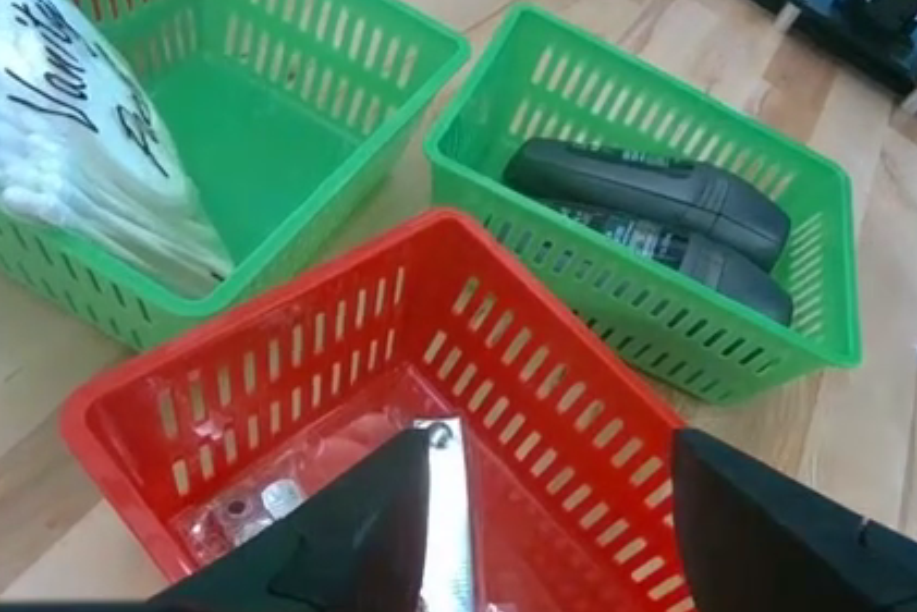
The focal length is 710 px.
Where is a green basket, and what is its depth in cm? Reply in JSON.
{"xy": [558, 86], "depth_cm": 29.1}
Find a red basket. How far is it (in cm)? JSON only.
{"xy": [417, 327], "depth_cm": 21.9}
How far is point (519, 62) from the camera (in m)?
0.284
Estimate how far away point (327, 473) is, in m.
0.200
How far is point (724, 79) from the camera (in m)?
0.423
